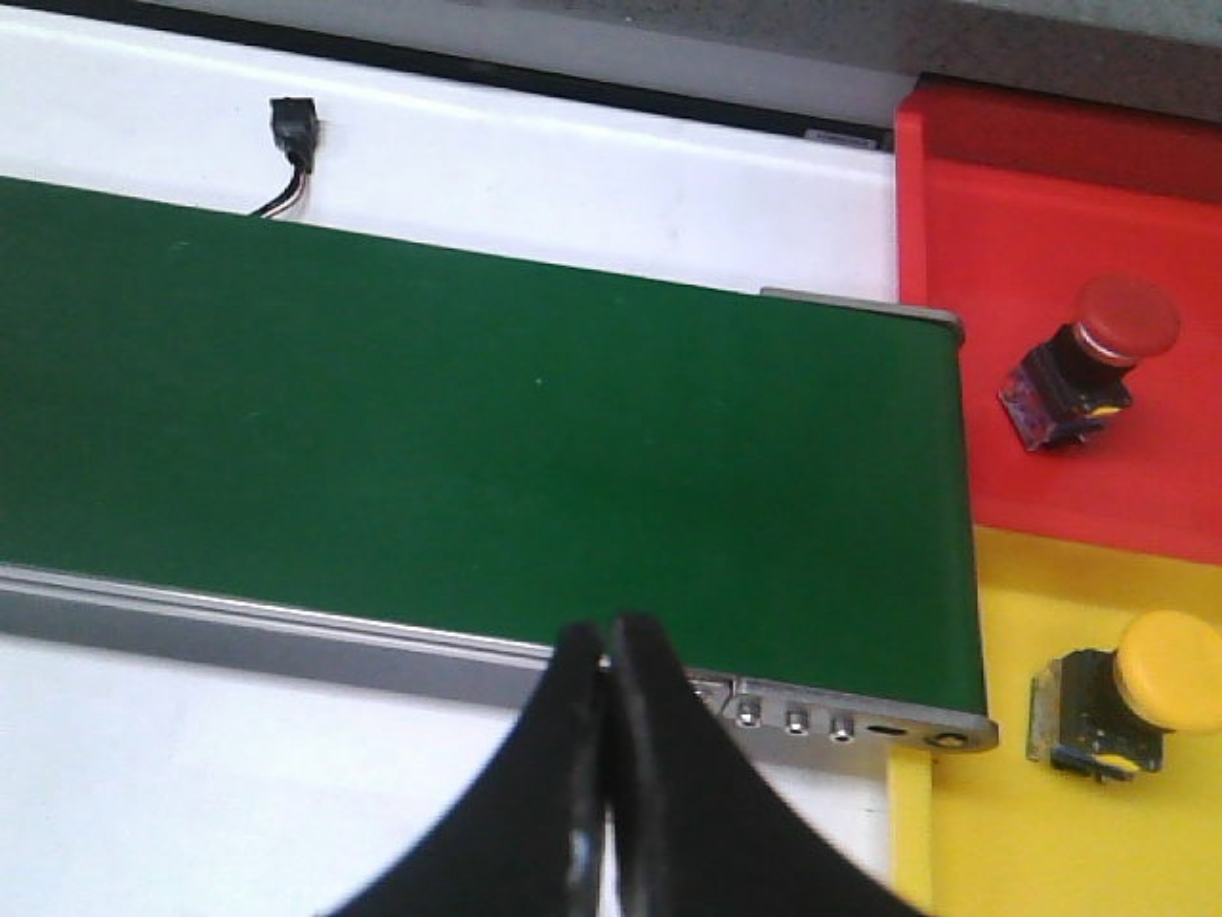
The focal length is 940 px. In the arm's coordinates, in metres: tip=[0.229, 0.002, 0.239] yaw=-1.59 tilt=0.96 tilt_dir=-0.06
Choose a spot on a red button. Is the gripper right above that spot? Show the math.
Red button: at (1131, 316)
Going straight down, the gripper lands at: (595, 902)
Offset right in the picture ~ 0.202 m
Offset up in the picture ~ 0.196 m
Picture right, in the arm's axes = (cos(yaw), sin(yaw)) = (cos(-1.59), sin(-1.59)) = (-0.019, -1.000)
Picture up, in the arm's axes = (-sin(yaw), cos(yaw)) = (1.000, -0.019)
Move = offset right * picture right + offset up * picture up = 0.202 * (-0.019, -1.000) + 0.196 * (1.000, -0.019) = (0.192, -0.206) m
Goal = tip + move = (0.229, 0.002) + (0.192, -0.206) = (0.421, -0.204) m
Length of the move = sqrt(0.192**2 + (-0.206)**2) = 0.282 m
Lined up (within 0.02 m)? 0.282 >= 0.02, so no
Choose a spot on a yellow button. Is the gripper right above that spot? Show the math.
Yellow button: at (1169, 654)
Going straight down, the gripper lands at: (595, 902)
Offset right in the picture ~ 0.174 m
Offset up in the picture ~ 0.065 m
Picture right, in the arm's axes = (cos(yaw), sin(yaw)) = (cos(-1.59), sin(-1.59)) = (-0.019, -1.000)
Picture up, in the arm's axes = (-sin(yaw), cos(yaw)) = (1.000, -0.019)
Move = offset right * picture right + offset up * picture up = 0.174 * (-0.019, -1.000) + 0.065 * (1.000, -0.019) = (0.062, -0.175) m
Goal = tip + move = (0.229, 0.002) + (0.062, -0.175) = (0.291, -0.173) m
Length of the move = sqrt(0.062**2 + (-0.175)**2) = 0.186 m
Lined up (within 0.02 m)? 0.186 >= 0.02, so no
